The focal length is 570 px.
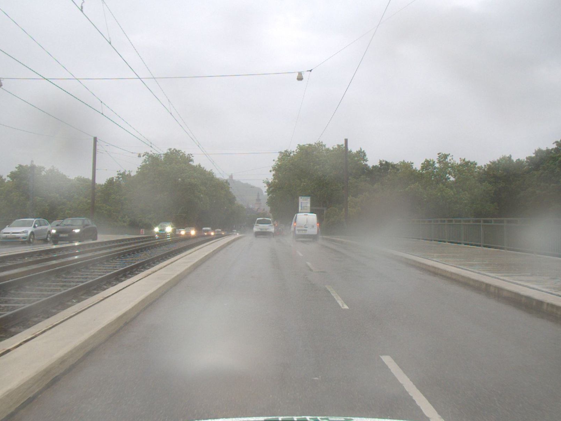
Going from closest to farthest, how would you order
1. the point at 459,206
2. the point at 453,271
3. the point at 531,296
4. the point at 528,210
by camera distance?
the point at 531,296 → the point at 453,271 → the point at 528,210 → the point at 459,206

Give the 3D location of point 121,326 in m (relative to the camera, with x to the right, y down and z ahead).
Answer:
(-2.07, 1.45, 7.41)

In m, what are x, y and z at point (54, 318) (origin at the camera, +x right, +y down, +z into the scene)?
(-2.92, 1.33, 7.32)

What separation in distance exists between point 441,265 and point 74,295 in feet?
33.2

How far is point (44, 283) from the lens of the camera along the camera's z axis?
38.4ft

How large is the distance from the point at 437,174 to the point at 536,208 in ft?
63.7

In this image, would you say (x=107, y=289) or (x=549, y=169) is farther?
(x=549, y=169)

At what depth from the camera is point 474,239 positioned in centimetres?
2549

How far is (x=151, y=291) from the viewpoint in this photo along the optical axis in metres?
9.76

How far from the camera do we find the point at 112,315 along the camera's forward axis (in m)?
7.37

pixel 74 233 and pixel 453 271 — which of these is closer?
pixel 453 271

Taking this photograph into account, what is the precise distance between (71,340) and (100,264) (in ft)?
34.9

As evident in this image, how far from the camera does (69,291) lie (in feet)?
36.5

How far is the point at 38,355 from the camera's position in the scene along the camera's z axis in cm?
527

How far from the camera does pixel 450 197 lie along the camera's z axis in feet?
248

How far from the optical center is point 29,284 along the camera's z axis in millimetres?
11413

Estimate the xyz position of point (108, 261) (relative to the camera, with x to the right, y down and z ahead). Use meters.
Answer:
(-5.12, 1.46, 16.86)

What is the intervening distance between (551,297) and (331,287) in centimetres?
420

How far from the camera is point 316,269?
15.3 metres

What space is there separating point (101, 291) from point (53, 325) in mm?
3926

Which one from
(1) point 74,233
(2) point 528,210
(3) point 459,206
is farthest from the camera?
(3) point 459,206

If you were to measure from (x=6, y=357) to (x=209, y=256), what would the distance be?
527 inches

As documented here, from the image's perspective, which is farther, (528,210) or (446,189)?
(446,189)
